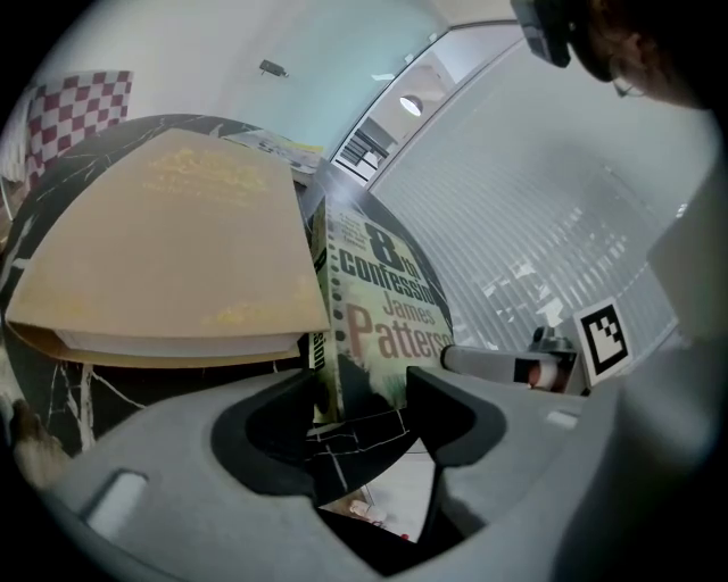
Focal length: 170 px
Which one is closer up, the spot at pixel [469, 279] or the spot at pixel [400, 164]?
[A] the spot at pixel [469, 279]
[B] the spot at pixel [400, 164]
A
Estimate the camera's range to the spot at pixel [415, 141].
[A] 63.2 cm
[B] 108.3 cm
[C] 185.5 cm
A
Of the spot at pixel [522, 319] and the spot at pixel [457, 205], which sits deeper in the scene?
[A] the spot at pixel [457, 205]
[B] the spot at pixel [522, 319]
A
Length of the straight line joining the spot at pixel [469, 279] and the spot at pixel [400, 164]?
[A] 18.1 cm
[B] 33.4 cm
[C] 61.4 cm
C
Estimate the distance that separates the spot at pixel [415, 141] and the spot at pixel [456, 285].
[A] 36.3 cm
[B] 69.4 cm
B
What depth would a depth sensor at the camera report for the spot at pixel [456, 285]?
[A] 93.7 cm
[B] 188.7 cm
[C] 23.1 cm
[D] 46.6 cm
D
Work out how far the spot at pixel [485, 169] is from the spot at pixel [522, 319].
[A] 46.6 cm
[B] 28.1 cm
A
